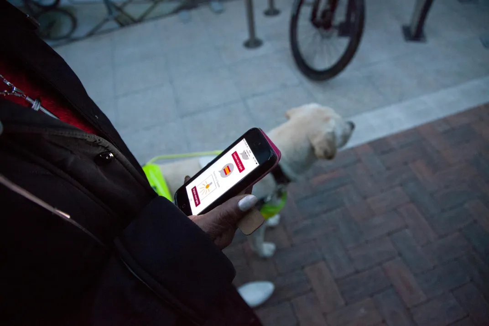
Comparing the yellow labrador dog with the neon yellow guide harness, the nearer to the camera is the neon yellow guide harness.
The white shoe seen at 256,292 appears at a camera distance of 1.37 meters.
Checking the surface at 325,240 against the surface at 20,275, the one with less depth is the surface at 20,275.
